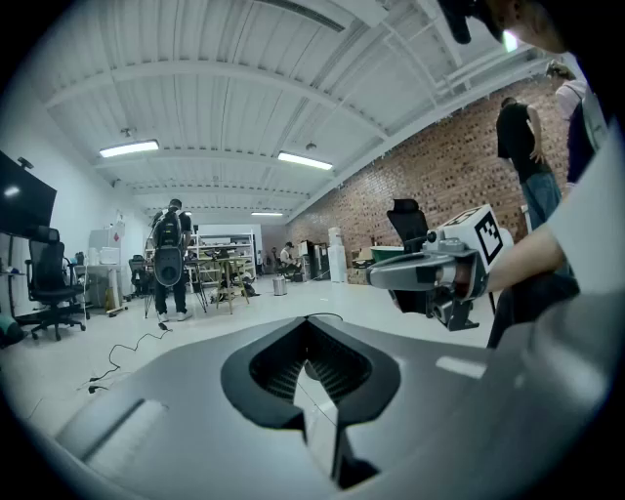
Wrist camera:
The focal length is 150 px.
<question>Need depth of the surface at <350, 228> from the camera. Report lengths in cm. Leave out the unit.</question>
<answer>336.9</answer>
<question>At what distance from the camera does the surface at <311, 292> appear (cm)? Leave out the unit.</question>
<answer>257.7</answer>
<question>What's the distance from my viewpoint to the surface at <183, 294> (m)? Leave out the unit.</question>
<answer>1.426</answer>
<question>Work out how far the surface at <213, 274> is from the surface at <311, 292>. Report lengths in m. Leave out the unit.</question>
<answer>3.843</answer>
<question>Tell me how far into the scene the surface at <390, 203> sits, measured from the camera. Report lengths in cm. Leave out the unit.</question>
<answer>245.1</answer>
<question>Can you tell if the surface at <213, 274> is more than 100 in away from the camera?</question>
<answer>yes</answer>
